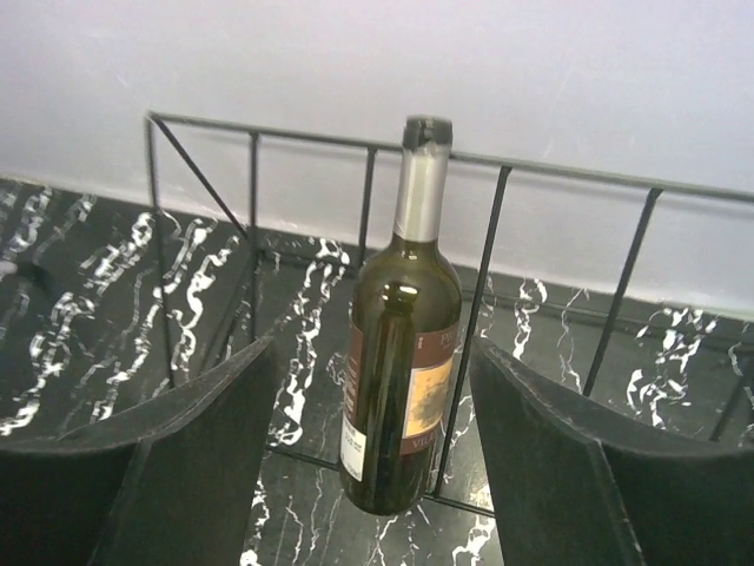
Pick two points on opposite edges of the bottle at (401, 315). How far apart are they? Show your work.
True size ≈ 6.9 cm
Opposite edges: (352, 309), (458, 322)
Size in the image = √((458 - 352)² + (322 - 309)²) = 107 px
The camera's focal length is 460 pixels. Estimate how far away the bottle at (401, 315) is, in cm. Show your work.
Depth = focal length · true size / size in the image = 460 · 6.9 / 107 = 29.7 cm
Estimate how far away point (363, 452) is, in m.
0.333
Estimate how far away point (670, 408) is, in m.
0.403
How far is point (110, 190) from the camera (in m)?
0.574
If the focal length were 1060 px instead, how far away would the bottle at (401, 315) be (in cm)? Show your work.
Depth = focal length · true size / size in the image = 1060 · 6.9 / 107 = 68.4 cm
